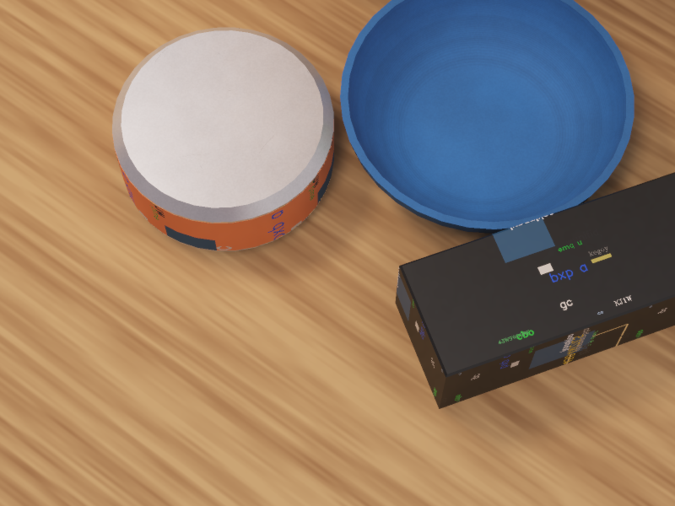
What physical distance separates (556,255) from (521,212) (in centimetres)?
4.1

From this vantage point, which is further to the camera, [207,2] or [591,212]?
[207,2]

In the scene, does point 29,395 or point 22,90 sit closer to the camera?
point 29,395

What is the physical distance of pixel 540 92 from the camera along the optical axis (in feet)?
1.931

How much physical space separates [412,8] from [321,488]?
19.5 cm

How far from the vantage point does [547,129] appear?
582 millimetres

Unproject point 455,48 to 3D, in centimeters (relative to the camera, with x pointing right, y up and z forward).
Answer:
(4.8, 8.4, 59.3)

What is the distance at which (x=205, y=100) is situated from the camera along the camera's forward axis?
55.2 centimetres

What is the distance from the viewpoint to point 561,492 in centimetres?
52.6

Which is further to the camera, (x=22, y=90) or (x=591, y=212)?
(x=22, y=90)

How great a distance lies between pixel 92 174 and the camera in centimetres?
57.8

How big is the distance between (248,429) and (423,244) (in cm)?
10.1

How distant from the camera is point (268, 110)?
0.550 meters

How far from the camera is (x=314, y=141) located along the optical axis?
1.788ft

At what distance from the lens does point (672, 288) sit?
0.517 metres

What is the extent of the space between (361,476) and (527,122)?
0.527ft

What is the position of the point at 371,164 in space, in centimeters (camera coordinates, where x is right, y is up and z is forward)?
(1.3, 3.3, 54.4)
